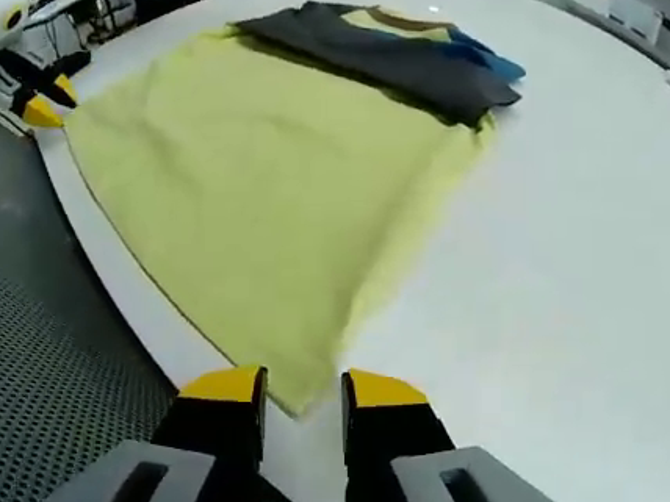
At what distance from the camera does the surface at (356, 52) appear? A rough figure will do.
Maybe 28 cm.
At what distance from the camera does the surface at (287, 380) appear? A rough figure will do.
Maybe 12 cm.
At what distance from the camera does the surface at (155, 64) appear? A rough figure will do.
Maybe 29 cm.
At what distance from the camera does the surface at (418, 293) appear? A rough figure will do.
Maybe 15 cm.
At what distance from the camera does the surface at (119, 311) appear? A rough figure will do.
Maybe 14 cm.
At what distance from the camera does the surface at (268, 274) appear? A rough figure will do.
Maybe 15 cm.
